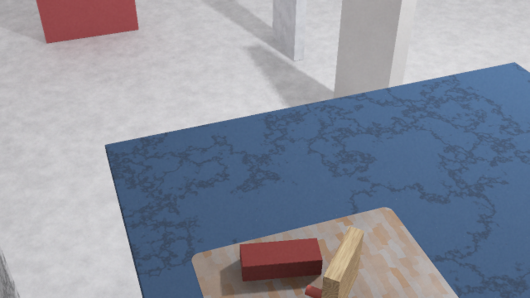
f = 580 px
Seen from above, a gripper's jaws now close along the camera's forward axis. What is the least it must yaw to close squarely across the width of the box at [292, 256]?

7 deg.

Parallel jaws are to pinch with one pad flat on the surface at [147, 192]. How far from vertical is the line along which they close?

0 deg.

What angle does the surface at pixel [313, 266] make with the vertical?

0 deg.

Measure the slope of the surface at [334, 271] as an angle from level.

0 deg.

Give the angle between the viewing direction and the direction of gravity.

53 deg.

